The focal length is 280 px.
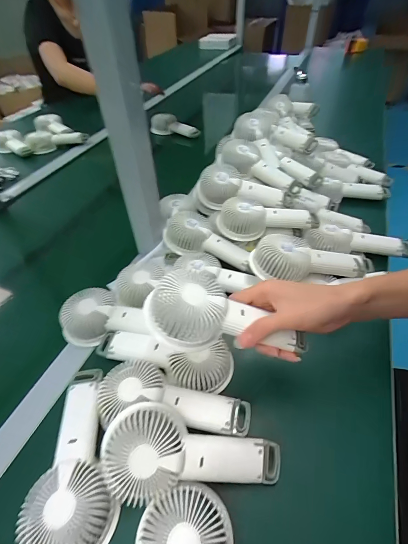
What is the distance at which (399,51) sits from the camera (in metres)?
1.883

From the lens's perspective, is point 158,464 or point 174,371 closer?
point 158,464

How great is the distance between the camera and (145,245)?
0.540m

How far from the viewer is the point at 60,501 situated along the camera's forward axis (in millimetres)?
268

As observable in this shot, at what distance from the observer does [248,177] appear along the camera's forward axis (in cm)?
59.5

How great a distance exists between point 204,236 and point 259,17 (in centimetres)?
247.3

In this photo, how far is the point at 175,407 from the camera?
0.330 metres

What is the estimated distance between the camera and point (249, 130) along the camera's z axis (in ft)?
2.013

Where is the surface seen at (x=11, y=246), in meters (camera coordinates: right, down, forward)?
(-0.522, -0.068, 0.767)

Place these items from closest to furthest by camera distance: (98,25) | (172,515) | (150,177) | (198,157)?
(172,515), (98,25), (150,177), (198,157)

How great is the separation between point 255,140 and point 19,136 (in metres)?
0.718

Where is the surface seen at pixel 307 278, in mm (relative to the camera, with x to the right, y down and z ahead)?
(160, 10, 435)

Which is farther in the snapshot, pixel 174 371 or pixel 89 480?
pixel 174 371

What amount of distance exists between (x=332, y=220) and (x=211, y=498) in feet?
1.557

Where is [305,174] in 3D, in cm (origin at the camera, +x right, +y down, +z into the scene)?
(21.9, -21.1, 61.5)

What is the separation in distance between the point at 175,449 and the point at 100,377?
140 millimetres

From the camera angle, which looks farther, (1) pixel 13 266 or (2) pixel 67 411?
(1) pixel 13 266

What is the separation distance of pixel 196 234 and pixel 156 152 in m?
0.584

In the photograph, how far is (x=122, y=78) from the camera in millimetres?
337

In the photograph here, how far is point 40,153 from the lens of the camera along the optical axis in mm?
830

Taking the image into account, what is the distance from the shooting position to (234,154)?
0.584 metres

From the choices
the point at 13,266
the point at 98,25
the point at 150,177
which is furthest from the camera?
the point at 13,266

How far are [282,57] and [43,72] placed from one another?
3.950 ft
